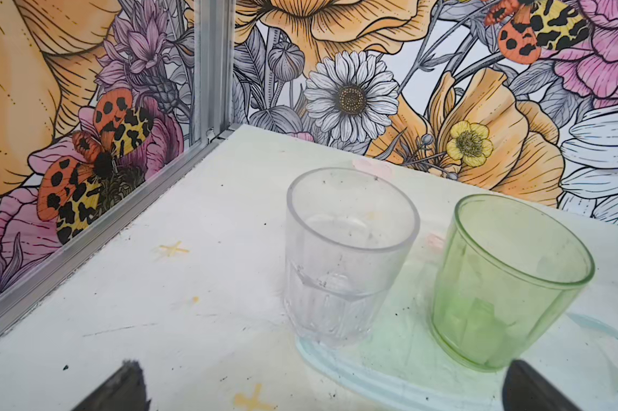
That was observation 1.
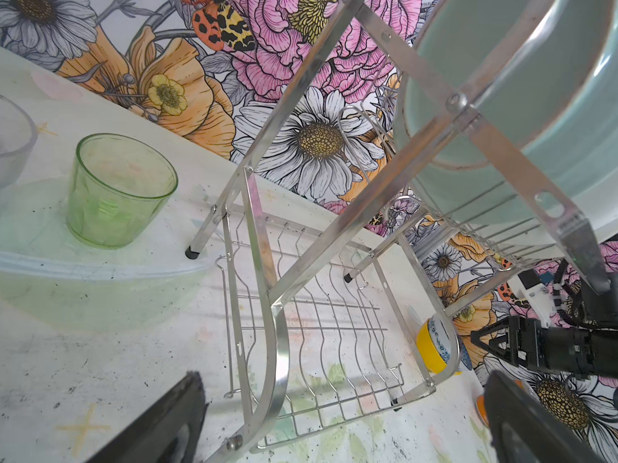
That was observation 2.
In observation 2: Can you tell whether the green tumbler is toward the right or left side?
left
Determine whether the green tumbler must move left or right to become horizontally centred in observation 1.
left
